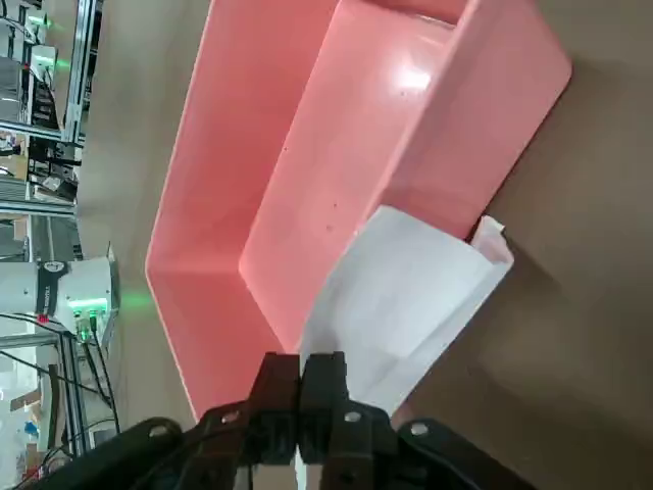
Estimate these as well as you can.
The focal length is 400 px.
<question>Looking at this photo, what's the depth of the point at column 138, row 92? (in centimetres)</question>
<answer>Its depth is about 83.5 cm.</answer>
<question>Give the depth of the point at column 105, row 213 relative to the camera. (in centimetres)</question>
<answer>I'd estimate 104.6 cm.</answer>
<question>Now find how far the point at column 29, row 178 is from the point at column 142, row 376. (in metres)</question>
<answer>~4.880 m</answer>
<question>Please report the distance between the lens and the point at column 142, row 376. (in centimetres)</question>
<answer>73.8 cm.</answer>
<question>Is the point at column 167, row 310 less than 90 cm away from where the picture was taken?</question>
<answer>yes</answer>
